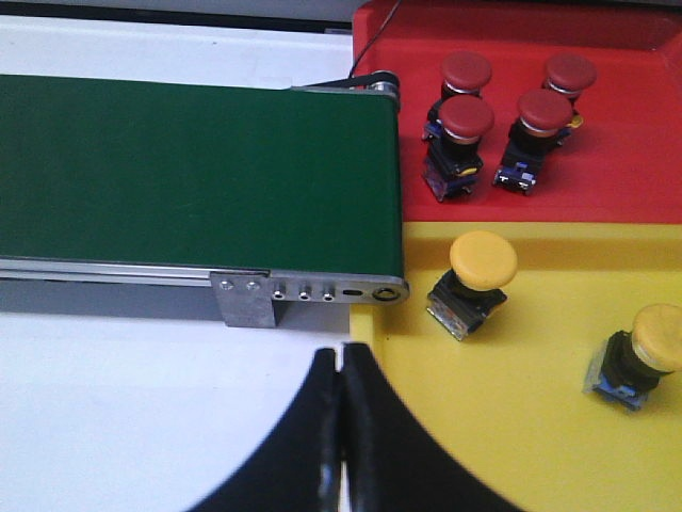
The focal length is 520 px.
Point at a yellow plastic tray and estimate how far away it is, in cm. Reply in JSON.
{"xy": [498, 395], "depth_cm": 32.8}
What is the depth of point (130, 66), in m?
0.491
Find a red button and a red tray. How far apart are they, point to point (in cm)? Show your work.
Red button: pixel (465, 114), depth ≈ 35.8 cm
Red tray: pixel (616, 171), depth ≈ 43.6 cm
Gap across the image ≈ 14.6 cm
Depth gap = 43.6 - 35.8 = 7.8 cm
Straight-line distance = sqrt(gap across the image^2 + depth gap^2) = sqrt(14.6^2 + 7.8^2) = 16.6 cm
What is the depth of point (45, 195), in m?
0.316
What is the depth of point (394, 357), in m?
0.341
